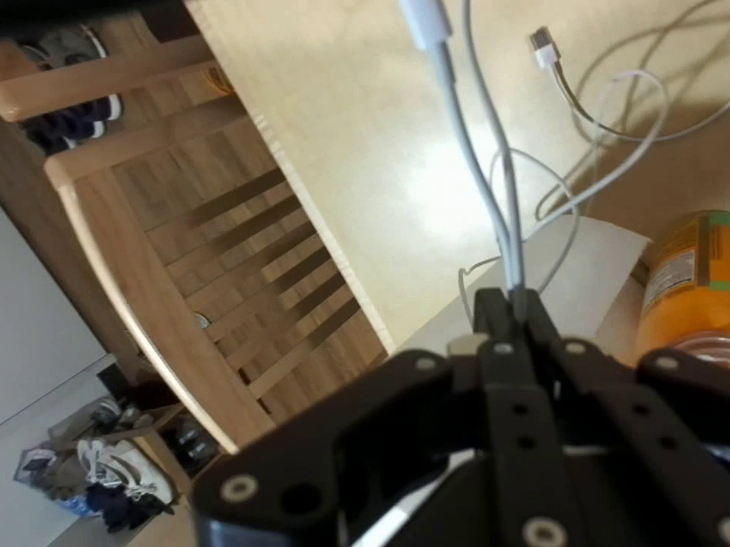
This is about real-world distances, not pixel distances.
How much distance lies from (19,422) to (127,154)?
198.4 cm

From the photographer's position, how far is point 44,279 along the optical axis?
2430 mm

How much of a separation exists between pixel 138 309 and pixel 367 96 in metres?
0.36

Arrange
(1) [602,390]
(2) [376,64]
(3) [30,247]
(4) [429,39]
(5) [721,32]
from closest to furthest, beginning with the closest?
(1) [602,390] → (4) [429,39] → (5) [721,32] → (2) [376,64] → (3) [30,247]

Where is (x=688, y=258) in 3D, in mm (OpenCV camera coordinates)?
(213, -10, 352)

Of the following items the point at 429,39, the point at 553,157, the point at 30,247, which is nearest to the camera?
the point at 429,39

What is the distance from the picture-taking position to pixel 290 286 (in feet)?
2.62

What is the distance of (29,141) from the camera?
2.12 metres

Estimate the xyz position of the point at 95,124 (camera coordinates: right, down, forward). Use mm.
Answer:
(-829, -460, 1801)

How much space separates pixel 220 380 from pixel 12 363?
194.3 cm

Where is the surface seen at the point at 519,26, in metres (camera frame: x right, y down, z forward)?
(0.117, -0.187, 0.414)

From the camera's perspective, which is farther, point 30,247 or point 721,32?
point 30,247

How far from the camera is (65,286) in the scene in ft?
8.06

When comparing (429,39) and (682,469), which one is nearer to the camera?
(682,469)

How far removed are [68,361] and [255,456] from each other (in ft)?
8.56

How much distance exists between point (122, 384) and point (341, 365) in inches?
46.38

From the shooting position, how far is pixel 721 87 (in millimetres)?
365

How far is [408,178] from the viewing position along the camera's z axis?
52.2 centimetres

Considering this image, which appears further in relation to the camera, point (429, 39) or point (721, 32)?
point (721, 32)

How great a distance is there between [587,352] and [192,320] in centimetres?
62.7

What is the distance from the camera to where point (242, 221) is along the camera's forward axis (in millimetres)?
801

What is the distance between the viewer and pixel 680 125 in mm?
388

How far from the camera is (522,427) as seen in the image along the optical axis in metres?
0.09
